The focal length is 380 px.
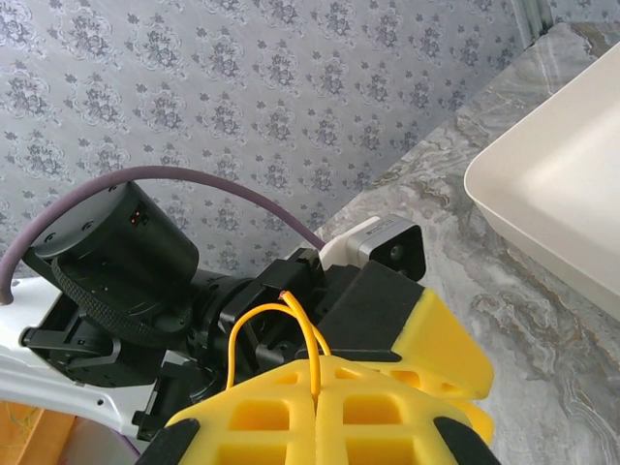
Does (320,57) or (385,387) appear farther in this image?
(320,57)

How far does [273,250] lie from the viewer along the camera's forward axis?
731mm

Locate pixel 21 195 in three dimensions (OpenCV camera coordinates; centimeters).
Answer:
(-42.4, -5.5, 54.8)

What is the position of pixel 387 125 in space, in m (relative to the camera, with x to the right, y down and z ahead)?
(0.137, -0.195, 0.685)

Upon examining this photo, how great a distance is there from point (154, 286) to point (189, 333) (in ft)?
0.110

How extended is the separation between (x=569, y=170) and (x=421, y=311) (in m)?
0.399

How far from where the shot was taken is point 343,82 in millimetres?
621

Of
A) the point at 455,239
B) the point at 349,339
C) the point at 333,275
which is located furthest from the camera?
the point at 455,239

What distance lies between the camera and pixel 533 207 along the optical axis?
16.93 inches

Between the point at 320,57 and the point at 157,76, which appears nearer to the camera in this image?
the point at 157,76

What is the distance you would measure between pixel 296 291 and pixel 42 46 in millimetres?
527

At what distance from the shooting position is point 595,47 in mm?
535

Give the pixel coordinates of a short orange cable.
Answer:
[314,354]

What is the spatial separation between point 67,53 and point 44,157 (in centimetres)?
14.8

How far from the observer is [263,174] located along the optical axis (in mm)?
653

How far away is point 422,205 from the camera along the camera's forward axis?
1.782ft

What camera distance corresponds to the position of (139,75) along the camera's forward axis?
0.525 metres

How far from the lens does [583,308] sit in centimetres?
34.0
